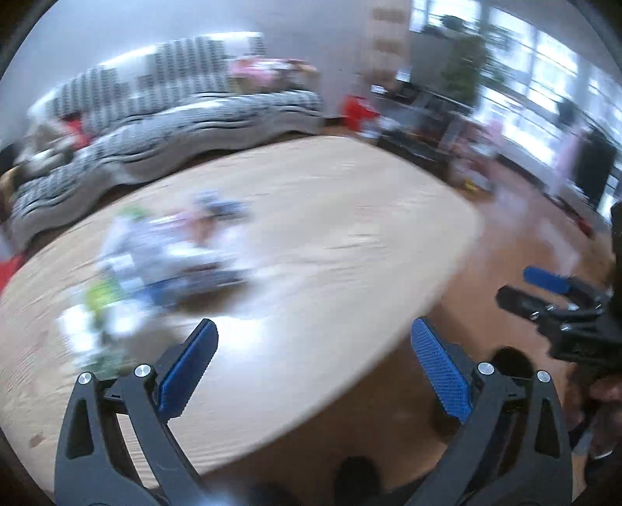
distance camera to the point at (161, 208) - 381 millimeters
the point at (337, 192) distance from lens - 436 millimeters
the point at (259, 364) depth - 213 millimeters
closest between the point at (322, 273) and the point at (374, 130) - the point at (322, 273)
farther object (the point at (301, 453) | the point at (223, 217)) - the point at (301, 453)
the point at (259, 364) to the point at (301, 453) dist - 469 millimeters
